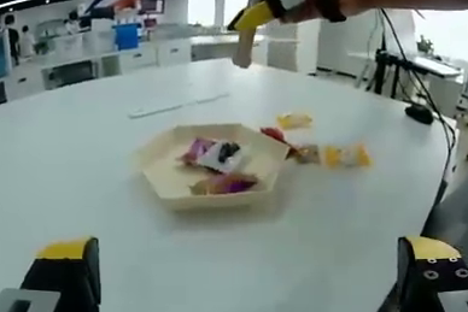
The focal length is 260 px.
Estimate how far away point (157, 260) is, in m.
0.216
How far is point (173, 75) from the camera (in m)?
0.999
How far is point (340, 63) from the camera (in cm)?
486.0
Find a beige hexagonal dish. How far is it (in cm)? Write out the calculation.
Pixel: (168, 176)
Edges: (140, 169), (282, 163)
Size in pixels = √((282 - 140)² + (169 - 163)²) = 142 px
Actual size ≈ 20.5 cm
Depth = focal length · actual size / size in pixels = 260 · 20.5 / 142 = 37.5 cm
